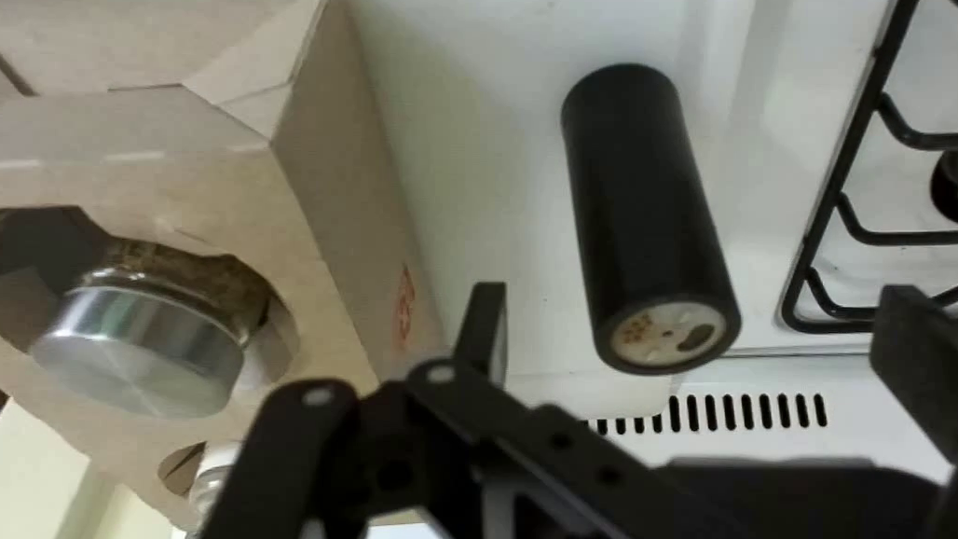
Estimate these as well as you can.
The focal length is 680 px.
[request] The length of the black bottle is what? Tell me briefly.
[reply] Around 9.6 cm long.
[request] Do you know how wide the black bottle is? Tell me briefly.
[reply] Somewhere near 3.6 cm.
